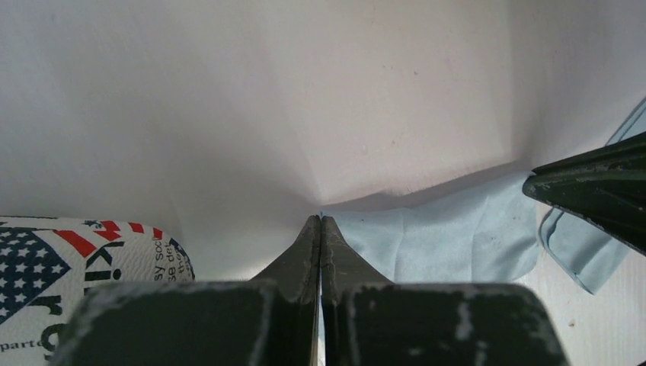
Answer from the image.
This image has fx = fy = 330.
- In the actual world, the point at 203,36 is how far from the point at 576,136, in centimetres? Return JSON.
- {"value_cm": 19.7}
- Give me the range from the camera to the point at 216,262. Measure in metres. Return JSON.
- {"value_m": 0.144}
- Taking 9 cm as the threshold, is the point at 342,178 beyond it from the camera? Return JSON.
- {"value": true}
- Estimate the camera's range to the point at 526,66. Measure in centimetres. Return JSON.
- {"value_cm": 16.3}
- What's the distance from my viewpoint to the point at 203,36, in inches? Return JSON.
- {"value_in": 4.9}
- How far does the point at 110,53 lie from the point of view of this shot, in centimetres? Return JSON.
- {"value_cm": 11.7}
